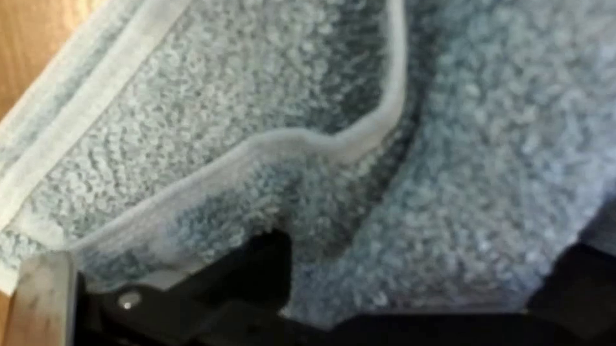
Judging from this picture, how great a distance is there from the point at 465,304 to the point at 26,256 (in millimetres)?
117

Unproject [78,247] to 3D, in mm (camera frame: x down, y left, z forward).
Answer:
(21, 63, 131)

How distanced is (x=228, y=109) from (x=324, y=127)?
0.02 metres

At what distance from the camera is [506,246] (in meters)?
0.09

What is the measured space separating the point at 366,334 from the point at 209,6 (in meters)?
0.07

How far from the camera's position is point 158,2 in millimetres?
105

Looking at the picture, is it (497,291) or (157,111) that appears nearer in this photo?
(497,291)

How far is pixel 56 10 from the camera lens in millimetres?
108

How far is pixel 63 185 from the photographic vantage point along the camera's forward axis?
126 mm

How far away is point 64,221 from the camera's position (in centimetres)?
13.0

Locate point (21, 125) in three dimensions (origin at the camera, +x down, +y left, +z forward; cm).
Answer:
(-1.2, 7.3, 12.0)

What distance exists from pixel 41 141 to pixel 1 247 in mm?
36

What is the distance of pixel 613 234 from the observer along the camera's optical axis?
120 mm

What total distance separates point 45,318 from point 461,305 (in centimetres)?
8.2

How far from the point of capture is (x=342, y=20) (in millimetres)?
104

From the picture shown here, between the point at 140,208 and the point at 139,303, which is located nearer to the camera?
the point at 139,303

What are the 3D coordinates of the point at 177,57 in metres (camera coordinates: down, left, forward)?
(-0.027, 0.030, 0.110)

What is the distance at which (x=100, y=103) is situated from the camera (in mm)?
117

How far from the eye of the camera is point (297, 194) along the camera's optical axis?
0.12 m

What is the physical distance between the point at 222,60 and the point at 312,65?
2.1 cm
